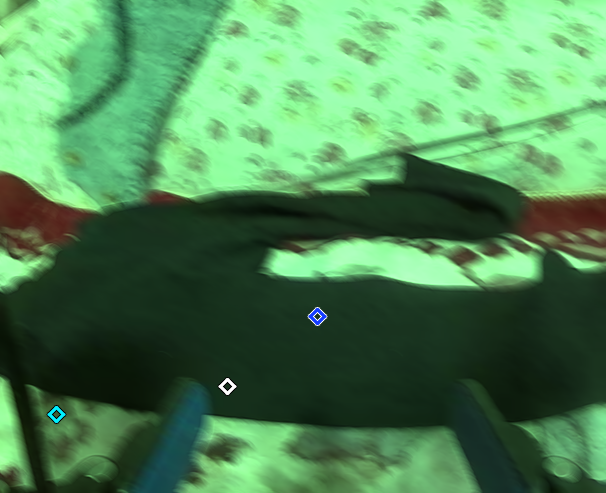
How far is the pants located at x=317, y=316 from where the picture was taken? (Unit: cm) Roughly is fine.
25
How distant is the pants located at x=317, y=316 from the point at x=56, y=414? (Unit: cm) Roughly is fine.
20
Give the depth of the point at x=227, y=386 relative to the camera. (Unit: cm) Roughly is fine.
22
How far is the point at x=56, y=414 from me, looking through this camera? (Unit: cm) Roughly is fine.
23
